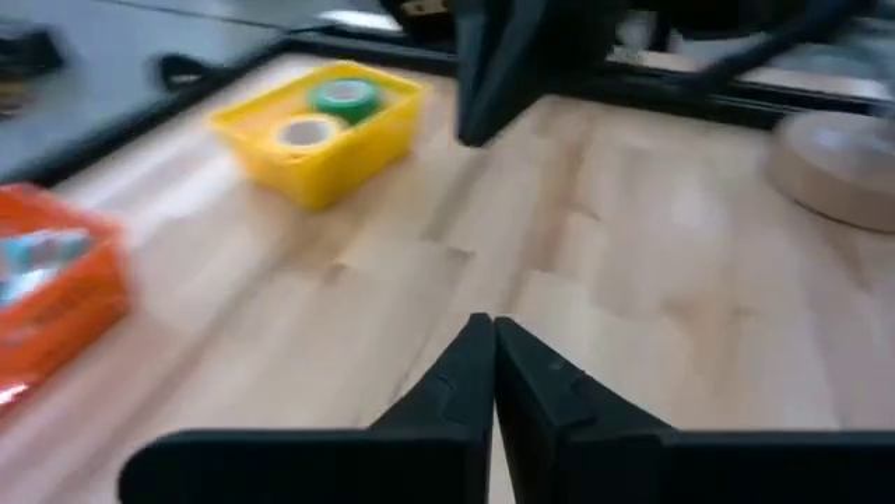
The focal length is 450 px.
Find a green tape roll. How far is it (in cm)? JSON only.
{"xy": [346, 98], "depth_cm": 39.5}
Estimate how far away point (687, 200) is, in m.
0.378
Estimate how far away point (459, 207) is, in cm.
36.7
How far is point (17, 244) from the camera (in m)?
0.268
